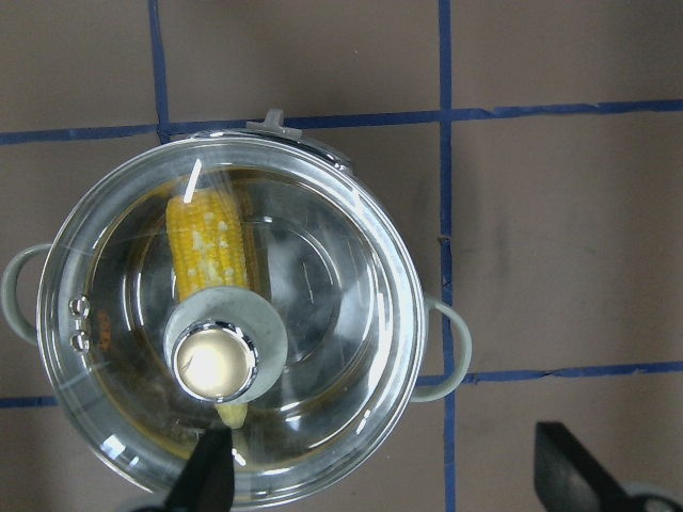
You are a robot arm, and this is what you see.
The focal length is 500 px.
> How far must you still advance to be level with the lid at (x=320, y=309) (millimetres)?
242 mm
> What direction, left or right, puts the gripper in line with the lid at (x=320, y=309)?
Left
